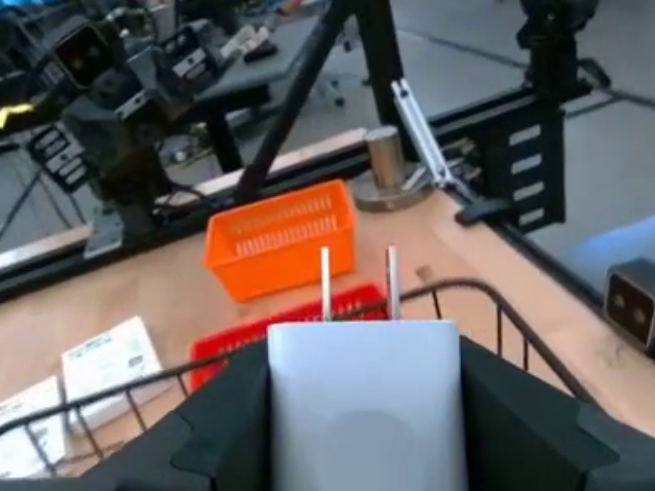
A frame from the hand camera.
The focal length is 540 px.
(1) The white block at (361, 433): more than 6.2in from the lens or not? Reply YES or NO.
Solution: NO
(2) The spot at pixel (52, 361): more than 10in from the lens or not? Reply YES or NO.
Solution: YES
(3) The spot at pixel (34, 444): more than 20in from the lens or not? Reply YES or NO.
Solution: NO
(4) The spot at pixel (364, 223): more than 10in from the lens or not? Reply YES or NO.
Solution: YES
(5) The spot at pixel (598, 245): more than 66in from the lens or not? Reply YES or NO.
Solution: NO
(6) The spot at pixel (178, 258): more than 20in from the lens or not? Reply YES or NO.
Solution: YES
